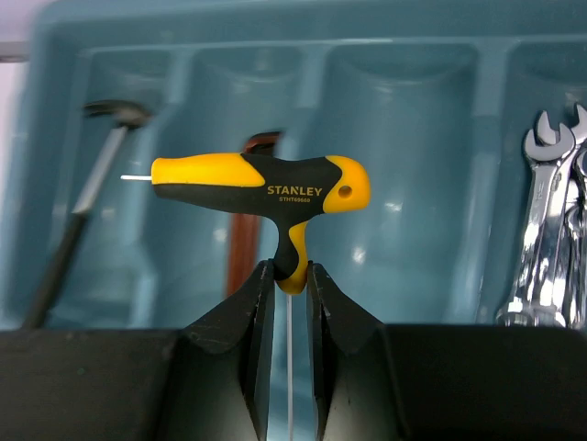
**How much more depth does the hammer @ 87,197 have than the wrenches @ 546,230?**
That's about 68 mm.

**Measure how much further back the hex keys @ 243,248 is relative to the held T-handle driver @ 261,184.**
About 200 mm further away.

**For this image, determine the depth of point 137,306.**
It's roughly 306 mm from the lens.

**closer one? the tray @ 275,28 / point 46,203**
The tray @ 275,28 sits closer.

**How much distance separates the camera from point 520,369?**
31 mm.

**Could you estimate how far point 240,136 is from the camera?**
Approximately 328 mm.

